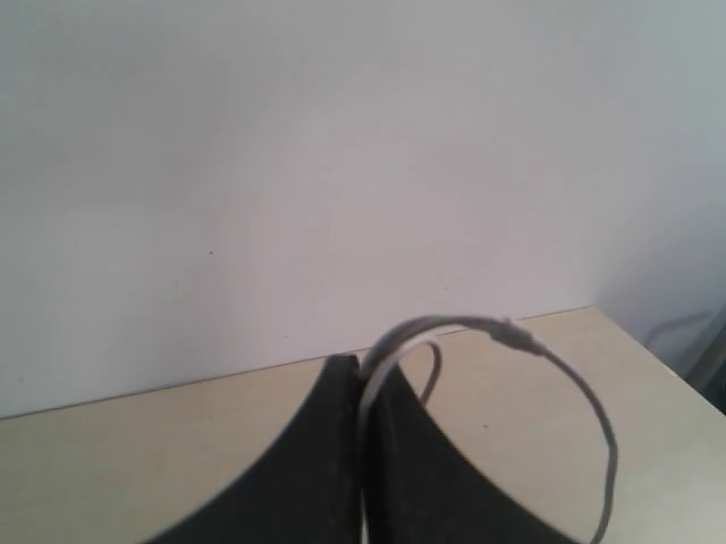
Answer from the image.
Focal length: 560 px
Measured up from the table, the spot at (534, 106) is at 322 mm.
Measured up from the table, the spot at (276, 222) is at 195 mm.
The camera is 462 mm above the table.
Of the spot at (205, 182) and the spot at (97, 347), the spot at (205, 182) is higher.
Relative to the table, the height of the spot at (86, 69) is 325 mm.
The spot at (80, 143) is 271 mm above the table.
